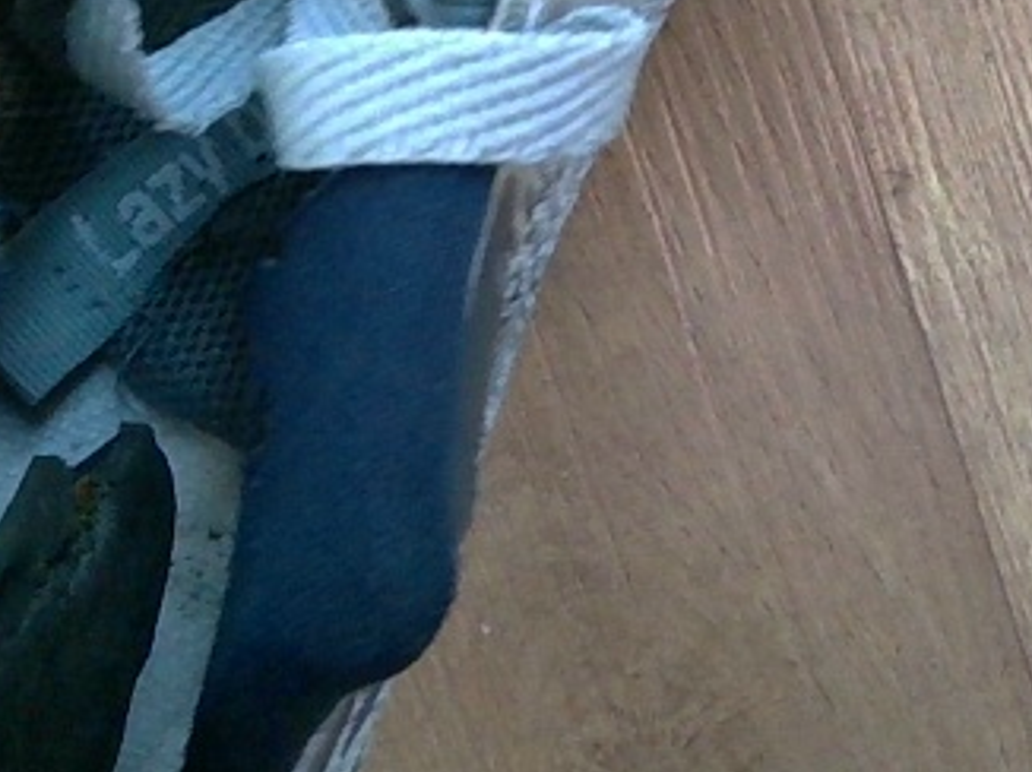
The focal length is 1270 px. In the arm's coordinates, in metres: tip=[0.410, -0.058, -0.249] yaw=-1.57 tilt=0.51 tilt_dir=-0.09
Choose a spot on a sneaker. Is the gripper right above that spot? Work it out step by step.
Sneaker: pixel (99, 17)
Going straight down, the gripper lands at: (580, 346)
Error right in the image: about -0.041 m
Error up in the image: about 0.033 m
Image right, in the arm's axes = (cos(yaw), sin(yaw)) = (cos(-1.57), sin(-1.57)) = (0.001, -1.000)
Image up, in the arm's axes = (-sin(yaw), cos(yaw)) = (1.000, 0.001)
Move = error right * image right + error up * image up = -0.041 * (0.001, -1.000) + 0.033 * (1.000, 0.001) = (0.033, 0.041) m
Target = tip + move = (0.410, -0.058) + (0.033, 0.041) = (0.443, -0.017) m
Distance to move = sqrt(0.033^2 + 0.041^2) = 0.053 m
Lined up (within 0.02 m)? 0.053 >= 0.02, so no
